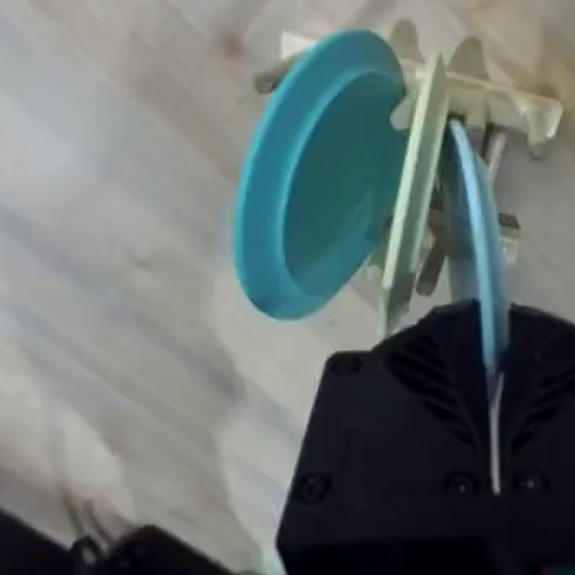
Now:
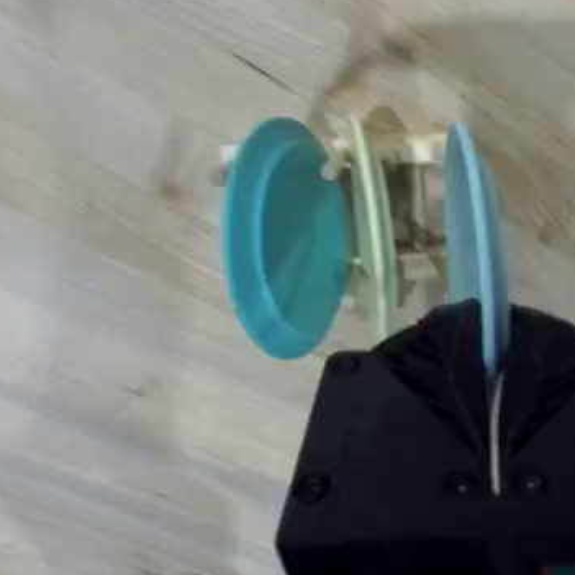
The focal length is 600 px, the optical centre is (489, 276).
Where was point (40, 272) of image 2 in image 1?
[62, 101]
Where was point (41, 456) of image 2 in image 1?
[28, 298]
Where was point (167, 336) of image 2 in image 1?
[191, 215]
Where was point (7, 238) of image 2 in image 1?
[32, 49]
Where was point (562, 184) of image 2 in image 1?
out of view
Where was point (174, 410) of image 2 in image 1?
[179, 294]
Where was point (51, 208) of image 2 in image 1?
[90, 29]
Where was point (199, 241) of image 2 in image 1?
[251, 120]
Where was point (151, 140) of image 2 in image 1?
out of view
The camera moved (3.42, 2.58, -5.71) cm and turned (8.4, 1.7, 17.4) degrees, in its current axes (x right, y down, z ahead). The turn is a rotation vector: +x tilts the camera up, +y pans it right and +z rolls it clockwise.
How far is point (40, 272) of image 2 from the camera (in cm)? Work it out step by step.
Same point in image 1: (62, 101)
Lens distortion: small
With the camera's turn undone = (62, 101) rotated by (-8.4, -1.7, -17.4) degrees = (22, 326)
Shift in y = 326 - 272 = 54 px
Pixels from centre = 326 - 276 = 50 px
Depth = (focal length * move down - pixels from centre * move ahead) / shift = (600 * 2.58 - 50 * (-5.71)) / 54 = (1548 - (-285.5)) / 54 = 1833.5 / 54 = 34.0 cm
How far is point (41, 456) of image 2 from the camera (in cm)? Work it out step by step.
Same point in image 1: (28, 298)
Lens distortion: small
With the camera's turn undone = (28, 298) rotated by (-8.4, -1.7, -17.4) degrees = (26, 537)
Shift in y = 537 - 456 = 81 px
Pixels from centre = 537 - 276 = 261 px
Depth = (focal length * move down - pixels from centre * move ahead) / shift = (600 * 2.58 - 261 * (-5.71)) / 81 = (1548 - (-1490.31)) / 81 = 3038.31 / 81 = 37.5 cm
